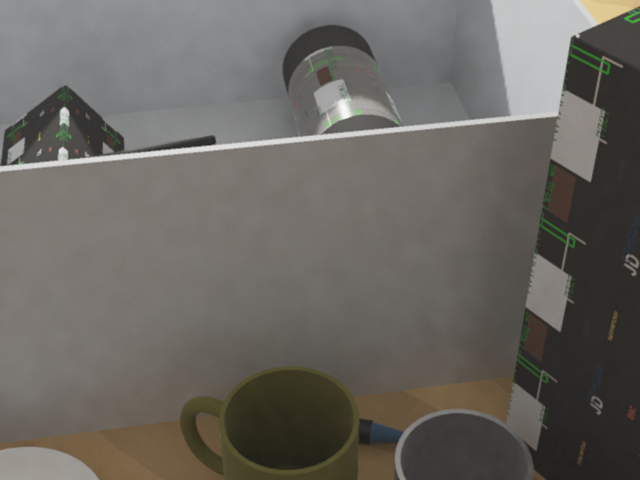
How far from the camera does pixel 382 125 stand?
2.723ft

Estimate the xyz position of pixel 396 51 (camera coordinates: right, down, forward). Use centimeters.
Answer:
(7.5, -18.5, 101.1)

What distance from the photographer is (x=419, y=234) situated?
2.094 feet

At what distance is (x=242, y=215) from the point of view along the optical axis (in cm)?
60.6

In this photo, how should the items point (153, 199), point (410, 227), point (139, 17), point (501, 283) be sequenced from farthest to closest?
point (139, 17) > point (501, 283) > point (410, 227) > point (153, 199)

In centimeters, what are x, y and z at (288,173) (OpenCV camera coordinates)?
(-1.8, -3.8, 59.2)

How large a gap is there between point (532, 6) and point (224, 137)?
321 mm

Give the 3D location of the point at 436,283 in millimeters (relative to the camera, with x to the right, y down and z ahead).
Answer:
(75, 28, 668)

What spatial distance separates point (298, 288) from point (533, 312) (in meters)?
0.146

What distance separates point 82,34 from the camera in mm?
944

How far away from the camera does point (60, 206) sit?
22.83 inches

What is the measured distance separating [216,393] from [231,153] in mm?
196

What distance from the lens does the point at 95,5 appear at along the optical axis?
92.9cm

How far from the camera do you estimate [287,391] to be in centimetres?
62.8

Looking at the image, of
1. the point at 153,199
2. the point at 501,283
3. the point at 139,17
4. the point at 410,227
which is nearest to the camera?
the point at 153,199

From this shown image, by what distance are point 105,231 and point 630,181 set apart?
0.958 feet

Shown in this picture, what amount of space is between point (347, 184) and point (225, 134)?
390 mm

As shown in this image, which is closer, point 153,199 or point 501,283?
point 153,199

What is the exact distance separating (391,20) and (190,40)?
19.3 centimetres

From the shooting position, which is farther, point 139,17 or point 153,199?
point 139,17

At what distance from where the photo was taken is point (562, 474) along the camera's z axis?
2.133 feet

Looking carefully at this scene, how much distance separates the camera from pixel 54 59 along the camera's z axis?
95.5 cm
